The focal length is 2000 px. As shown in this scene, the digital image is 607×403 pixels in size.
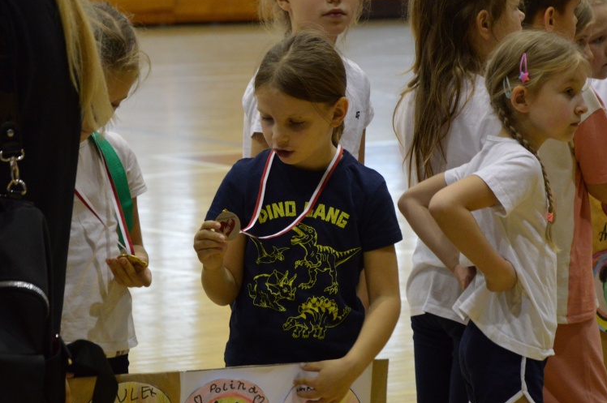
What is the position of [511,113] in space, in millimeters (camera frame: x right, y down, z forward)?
(440, -185, 4222)

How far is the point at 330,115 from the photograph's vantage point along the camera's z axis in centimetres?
412

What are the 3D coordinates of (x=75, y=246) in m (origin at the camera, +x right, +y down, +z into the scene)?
(-0.50, 0.10, 4.38)

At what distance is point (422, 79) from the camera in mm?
4658

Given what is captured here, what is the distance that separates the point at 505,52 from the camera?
4206 mm

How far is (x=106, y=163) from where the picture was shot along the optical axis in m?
4.60

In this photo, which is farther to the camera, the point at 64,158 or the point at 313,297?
the point at 313,297

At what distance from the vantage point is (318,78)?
4.06m

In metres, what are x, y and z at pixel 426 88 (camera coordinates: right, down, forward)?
(0.28, -0.26, 4.60)

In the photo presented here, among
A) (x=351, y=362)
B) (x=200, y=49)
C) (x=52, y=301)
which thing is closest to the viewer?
(x=52, y=301)

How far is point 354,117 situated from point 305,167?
3.10 feet

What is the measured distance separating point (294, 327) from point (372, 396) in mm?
220

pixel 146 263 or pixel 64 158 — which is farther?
pixel 146 263

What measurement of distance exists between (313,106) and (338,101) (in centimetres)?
8

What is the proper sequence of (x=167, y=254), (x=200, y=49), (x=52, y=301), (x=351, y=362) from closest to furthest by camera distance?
(x=52, y=301) < (x=351, y=362) < (x=167, y=254) < (x=200, y=49)

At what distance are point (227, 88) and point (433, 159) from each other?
1641 cm

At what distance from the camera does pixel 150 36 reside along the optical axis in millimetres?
31872

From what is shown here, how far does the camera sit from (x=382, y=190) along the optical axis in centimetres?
415

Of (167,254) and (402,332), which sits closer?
(402,332)

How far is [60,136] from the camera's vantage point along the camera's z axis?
10.1 ft

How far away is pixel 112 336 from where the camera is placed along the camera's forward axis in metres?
4.44

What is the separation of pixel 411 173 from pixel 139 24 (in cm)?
3138

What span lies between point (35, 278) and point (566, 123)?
1.61m
